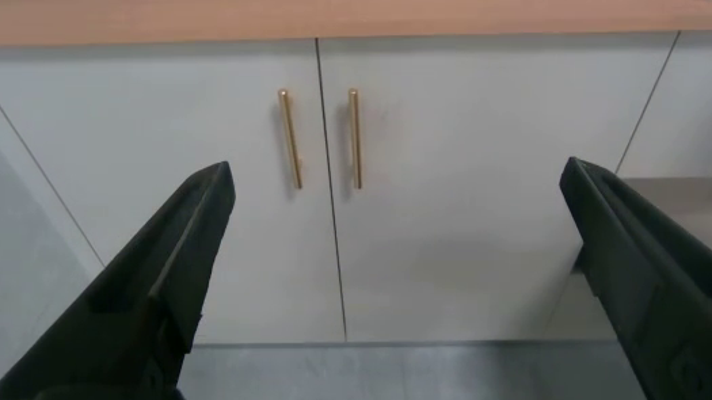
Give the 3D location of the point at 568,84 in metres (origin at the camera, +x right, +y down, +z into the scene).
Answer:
(0.212, -0.114, 0.428)

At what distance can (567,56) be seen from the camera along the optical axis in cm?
40.7

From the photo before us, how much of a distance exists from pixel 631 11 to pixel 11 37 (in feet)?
1.86

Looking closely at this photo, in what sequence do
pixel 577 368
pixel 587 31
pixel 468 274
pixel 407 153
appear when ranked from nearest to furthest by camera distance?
pixel 587 31, pixel 407 153, pixel 468 274, pixel 577 368

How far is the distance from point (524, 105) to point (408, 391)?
625 mm

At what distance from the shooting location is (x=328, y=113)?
0.46m

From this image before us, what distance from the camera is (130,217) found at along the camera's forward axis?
570 millimetres

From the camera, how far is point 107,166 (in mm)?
517

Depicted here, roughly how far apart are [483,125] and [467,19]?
0.12 m

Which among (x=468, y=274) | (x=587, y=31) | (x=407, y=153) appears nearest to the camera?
(x=587, y=31)

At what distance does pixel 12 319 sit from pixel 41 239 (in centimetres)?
9.3

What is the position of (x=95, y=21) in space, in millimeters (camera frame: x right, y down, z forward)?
(-230, -158, 392)

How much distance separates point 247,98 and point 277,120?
3.7 centimetres

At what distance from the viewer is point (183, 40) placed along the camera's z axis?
1.320 ft

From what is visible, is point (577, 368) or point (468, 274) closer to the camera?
point (468, 274)

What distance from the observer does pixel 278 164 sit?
0.50m

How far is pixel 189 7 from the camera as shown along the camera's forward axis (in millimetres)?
403

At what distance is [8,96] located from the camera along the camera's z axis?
0.46m

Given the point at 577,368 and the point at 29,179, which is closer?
the point at 29,179

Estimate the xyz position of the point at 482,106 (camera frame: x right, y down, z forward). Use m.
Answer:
(0.130, -0.096, 0.447)

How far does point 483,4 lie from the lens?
40.0 centimetres

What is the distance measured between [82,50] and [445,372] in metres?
0.80
